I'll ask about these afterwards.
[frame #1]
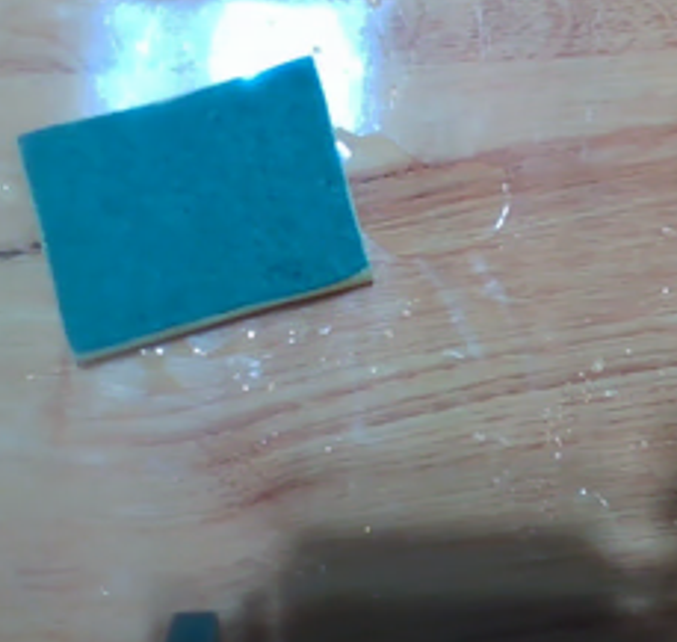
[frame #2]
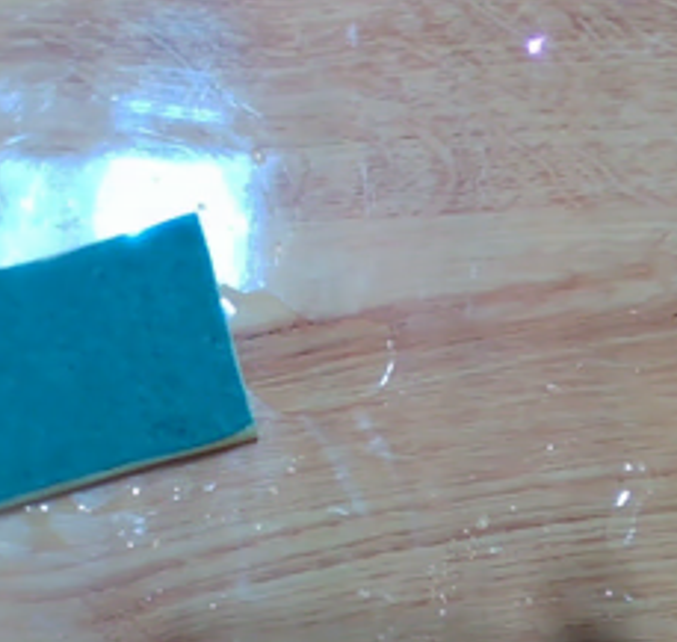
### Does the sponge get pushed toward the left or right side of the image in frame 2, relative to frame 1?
left

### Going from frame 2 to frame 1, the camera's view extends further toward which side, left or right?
left

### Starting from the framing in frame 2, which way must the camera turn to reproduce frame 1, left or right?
left

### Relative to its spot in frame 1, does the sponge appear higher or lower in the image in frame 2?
lower

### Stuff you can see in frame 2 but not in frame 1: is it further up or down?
up

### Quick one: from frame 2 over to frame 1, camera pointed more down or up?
down

